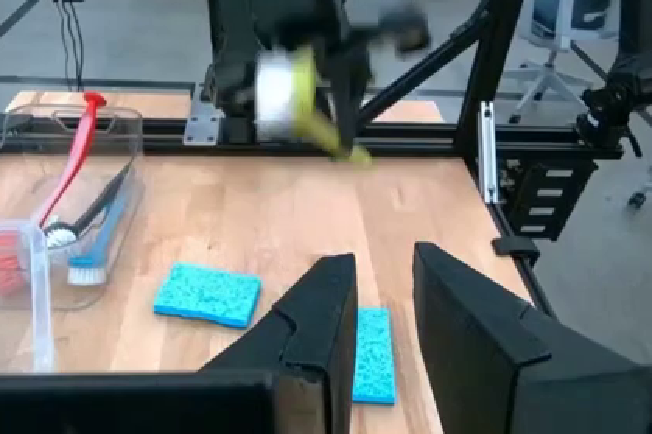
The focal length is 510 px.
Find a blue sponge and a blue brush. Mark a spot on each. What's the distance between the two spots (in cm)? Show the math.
Blue sponge: at (206, 293), depth: about 54.6 cm
Blue brush: at (87, 266), depth: about 55.1 cm
Offset in the image plane: about 13.4 cm
Depth offset = 55.1 - 54.6 = 0.5 cm
Straight-line distance = sqrt(offset in the image plane^2 + depth offset^2) = sqrt(13.4^2 + 0.5^2) = 13.4 cm
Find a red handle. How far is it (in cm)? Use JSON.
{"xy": [95, 100], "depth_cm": 64.0}
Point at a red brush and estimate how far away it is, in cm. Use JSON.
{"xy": [2, 262], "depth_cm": 45.0}
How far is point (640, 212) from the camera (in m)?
2.023
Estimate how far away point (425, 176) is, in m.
0.770
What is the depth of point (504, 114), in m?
2.515
